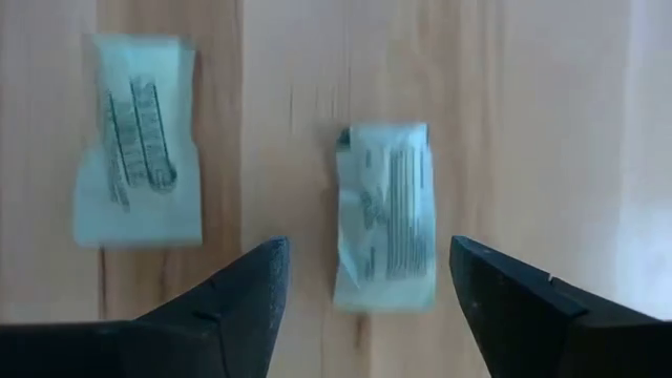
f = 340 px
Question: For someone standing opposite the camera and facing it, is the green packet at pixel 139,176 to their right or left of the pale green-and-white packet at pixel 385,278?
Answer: right

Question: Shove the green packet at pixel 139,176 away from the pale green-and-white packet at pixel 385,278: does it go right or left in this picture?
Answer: left

